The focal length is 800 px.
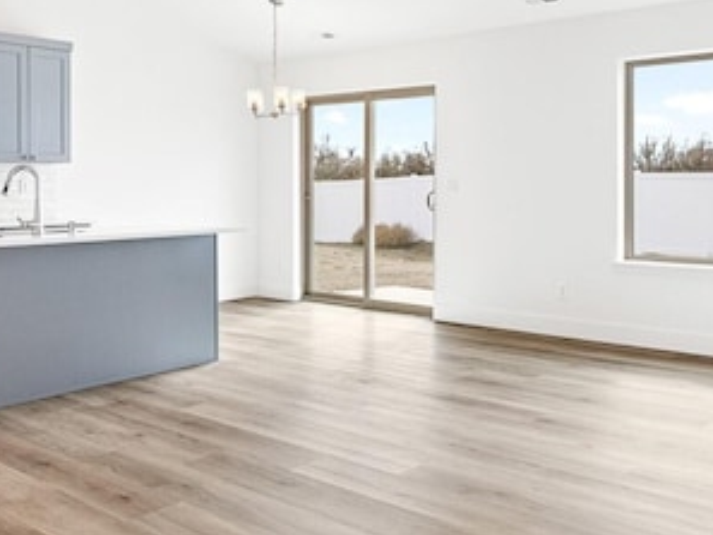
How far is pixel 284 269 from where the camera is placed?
8.43 meters

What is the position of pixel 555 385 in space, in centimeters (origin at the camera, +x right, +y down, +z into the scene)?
(120, 70, 477)

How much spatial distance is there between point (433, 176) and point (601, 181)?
175 cm

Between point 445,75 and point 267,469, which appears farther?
point 445,75

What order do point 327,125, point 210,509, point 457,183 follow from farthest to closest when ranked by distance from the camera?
point 327,125 > point 457,183 > point 210,509

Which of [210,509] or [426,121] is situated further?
[426,121]

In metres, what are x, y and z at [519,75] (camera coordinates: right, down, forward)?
(1.34, -1.57, 6.28)

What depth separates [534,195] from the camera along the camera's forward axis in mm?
6280

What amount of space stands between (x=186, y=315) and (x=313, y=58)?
3662mm

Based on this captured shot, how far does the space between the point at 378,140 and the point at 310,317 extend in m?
1.84

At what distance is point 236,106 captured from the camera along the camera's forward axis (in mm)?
8326

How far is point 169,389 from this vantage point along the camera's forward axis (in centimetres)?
485

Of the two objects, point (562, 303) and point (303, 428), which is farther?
point (562, 303)

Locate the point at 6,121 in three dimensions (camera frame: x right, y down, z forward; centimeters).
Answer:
(-264, -113, 626)

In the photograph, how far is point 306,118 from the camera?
8.31 metres

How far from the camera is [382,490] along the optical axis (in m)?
3.20

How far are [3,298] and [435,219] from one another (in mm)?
3674

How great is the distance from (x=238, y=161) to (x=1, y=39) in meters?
2.78

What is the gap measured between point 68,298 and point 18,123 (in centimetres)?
223

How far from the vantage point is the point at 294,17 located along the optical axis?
6919 millimetres

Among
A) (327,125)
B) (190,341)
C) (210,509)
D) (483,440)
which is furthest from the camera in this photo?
(327,125)

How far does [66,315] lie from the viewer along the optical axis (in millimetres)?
4764

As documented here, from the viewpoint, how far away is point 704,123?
217 inches
